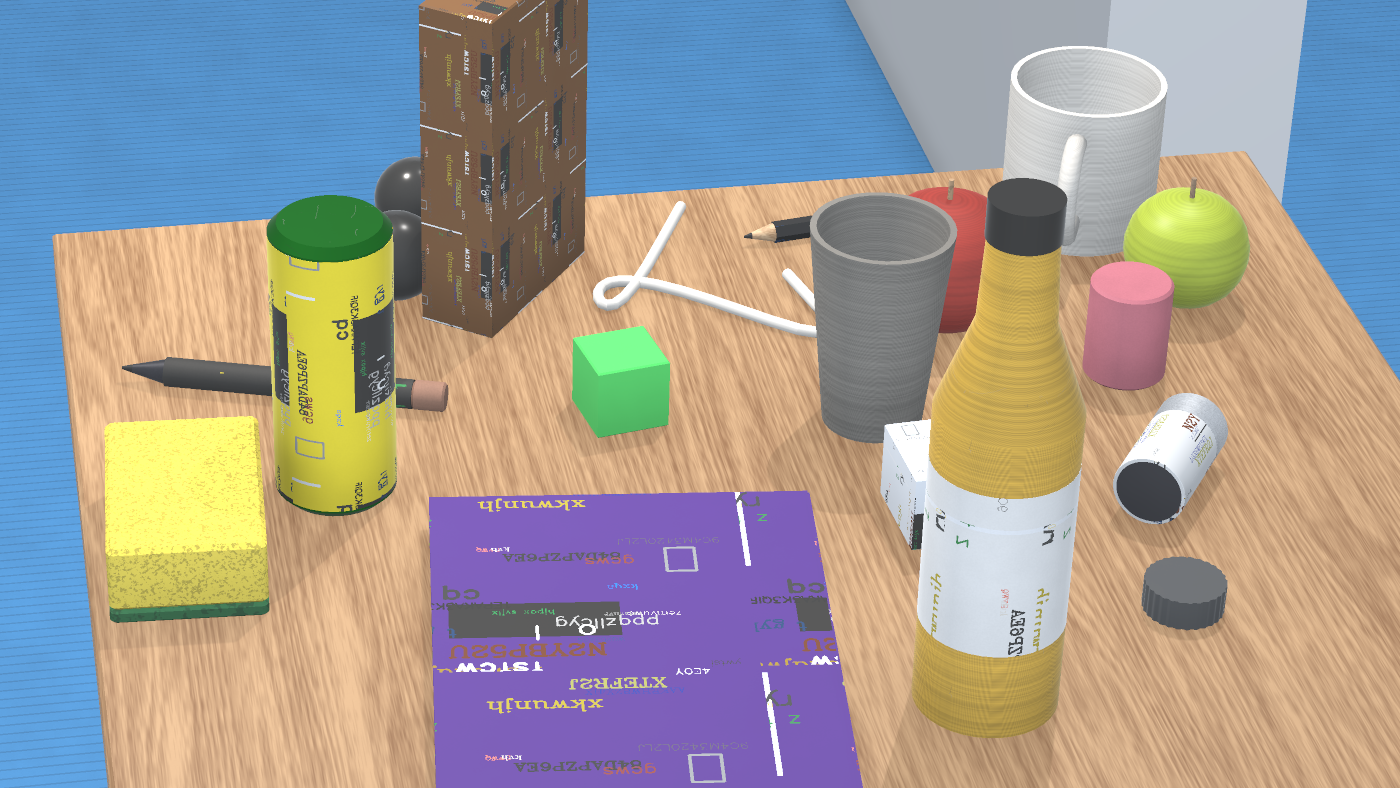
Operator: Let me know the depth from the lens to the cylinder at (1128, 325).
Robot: ~1.71 m
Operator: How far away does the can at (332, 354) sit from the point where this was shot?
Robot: ~1.57 m
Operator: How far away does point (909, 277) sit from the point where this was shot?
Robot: ~1.63 m
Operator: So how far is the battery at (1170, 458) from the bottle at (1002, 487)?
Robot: ~0.20 m
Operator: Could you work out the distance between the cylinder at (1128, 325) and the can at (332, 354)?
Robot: ~0.38 m
